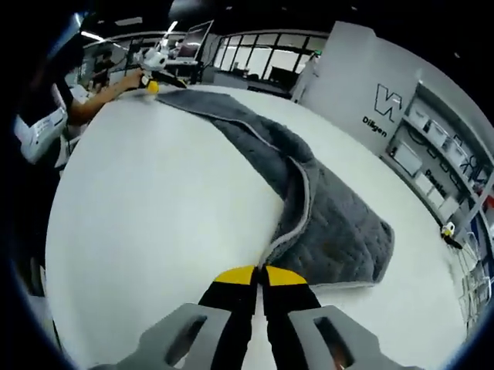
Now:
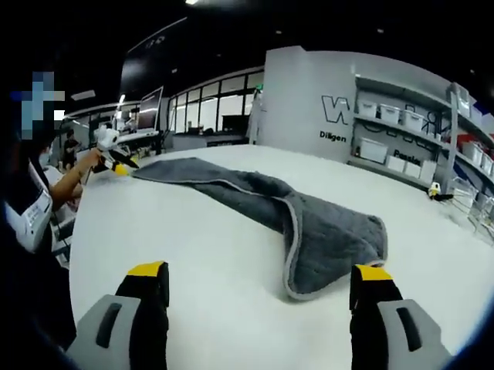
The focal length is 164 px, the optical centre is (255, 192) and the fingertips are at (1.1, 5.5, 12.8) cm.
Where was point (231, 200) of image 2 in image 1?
[244, 145]
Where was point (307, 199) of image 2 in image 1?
[327, 173]
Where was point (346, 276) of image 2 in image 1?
[330, 283]
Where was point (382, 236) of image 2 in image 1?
[388, 250]
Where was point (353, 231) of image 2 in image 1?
[360, 231]
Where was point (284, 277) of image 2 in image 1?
[264, 253]
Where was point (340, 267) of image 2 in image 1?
[328, 270]
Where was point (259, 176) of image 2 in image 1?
[284, 130]
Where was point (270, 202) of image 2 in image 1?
[284, 161]
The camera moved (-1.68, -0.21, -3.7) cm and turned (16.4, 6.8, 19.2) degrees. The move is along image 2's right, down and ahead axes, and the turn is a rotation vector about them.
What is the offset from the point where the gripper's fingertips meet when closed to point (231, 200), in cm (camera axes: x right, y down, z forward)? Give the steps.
In image 1: (244, 145)
Lens distortion: small
Without the rotation = (244, 145) rotated by (-16.4, -6.8, -19.2) degrees = (218, 201)
Disparity in x = 218 − 231 = -13 px
Pixels from centre = 218 − 255 = -37 px
Depth = (focal length × move right − pixels from centre × move ahead) ÷ disparity = (164 × (-1.68) − (-37) × (-3.7)) ÷ (-13) = (-275.52 − 136.9) ÷ (-13) = -412.42 ÷ (-13) = 31.7 cm
Right of the camera ≈ -4.8 cm
Down from the camera ≈ 1.5 cm
Offset = (right, down, depth) − fingertips = (-4.8, 1.5, 31.7) − (1.1, 5.5, 12.8) = (-5.9, -4.0, 18.9) cm
Between the fingers? no
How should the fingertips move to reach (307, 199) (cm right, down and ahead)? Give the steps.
In image 1: (327, 173)
Lens distortion: small
Without the rotation = (327, 173) rotated by (-16.4, -6.8, -19.2) degrees = (302, 201)
Disparity in x = 302 − 307 = -5 px, too small to triangulate
Estimated depth ≈ 35.3 cm
Right of the camera ≈ 11.5 cm
Down from the camera ≈ 1.6 cm
Offset = (right, down, depth) − fingertips = (11.5, 1.6, 35.3) − (1.1, 5.5, 12.8) = (10.4, -3.9, 22.5) cm
Between the fingers? no
